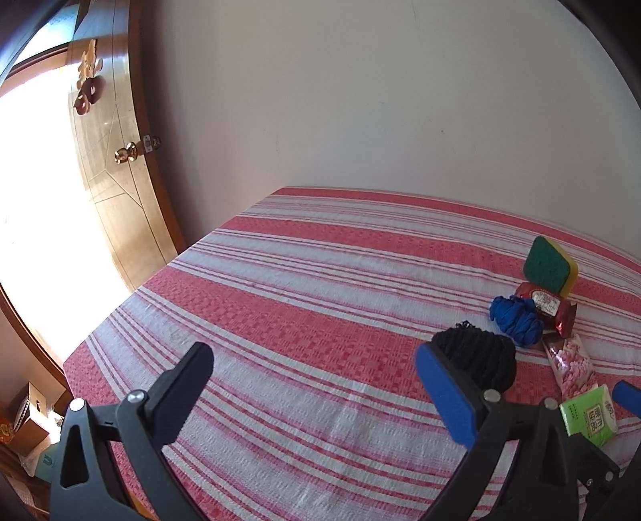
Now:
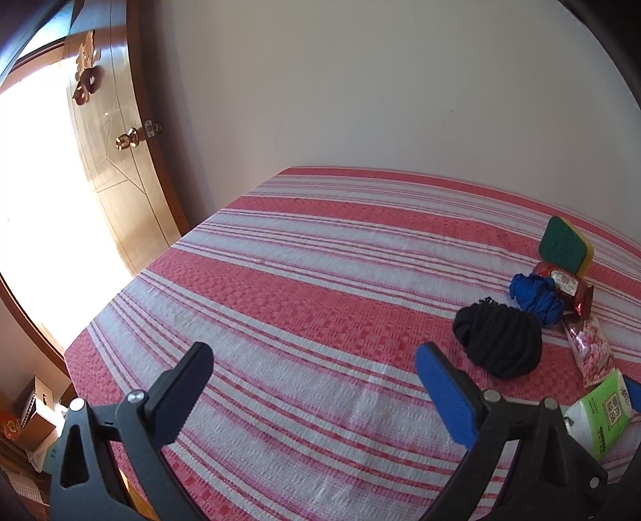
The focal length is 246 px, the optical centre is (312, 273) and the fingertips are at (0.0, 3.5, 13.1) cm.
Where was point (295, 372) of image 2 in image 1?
[281, 390]
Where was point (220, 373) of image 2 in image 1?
[213, 388]
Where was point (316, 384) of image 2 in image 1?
[300, 401]
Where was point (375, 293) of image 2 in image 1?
[359, 316]
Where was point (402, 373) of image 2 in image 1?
[380, 392]
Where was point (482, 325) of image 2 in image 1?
[454, 349]
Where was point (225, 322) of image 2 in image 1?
[218, 341]
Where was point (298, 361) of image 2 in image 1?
[284, 380]
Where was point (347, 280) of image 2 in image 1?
[333, 304]
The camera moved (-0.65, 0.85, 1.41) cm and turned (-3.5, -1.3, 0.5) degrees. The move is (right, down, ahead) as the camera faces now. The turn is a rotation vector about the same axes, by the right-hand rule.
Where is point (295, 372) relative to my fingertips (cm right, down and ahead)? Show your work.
Same point in image 1: (281, 390)
Lens distortion: small
Without the rotation = (281, 390) rotated by (3.5, 1.3, -0.5) degrees = (288, 372)
Parallax in x = 288 − 295 = -7 px, too small to triangulate
Depth ≈ 15.0 cm
Right of the camera ≈ -1.1 cm
Down from the camera ≈ 6.5 cm
Offset = (right, down, depth) − fingertips = (-1.1, 6.5, 15.0) − (0.0, 3.5, 13.1) = (-1.1, 3.0, 1.9) cm
Between the fingers? no
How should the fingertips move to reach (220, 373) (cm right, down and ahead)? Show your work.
Same point in image 1: (213, 388)
Lens distortion: too large to triangulate
Depth ≈ 15.6 cm
Right of the camera ≈ -6.5 cm
Down from the camera ≈ 7.1 cm
Offset = (right, down, depth) − fingertips = (-6.5, 7.1, 15.6) − (0.0, 3.5, 13.1) = (-6.5, 3.6, 2.5) cm
Between the fingers? no
